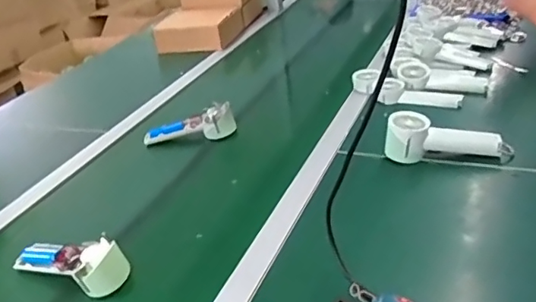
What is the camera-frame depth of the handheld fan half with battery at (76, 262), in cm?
71.4
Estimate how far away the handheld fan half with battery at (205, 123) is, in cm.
103.1
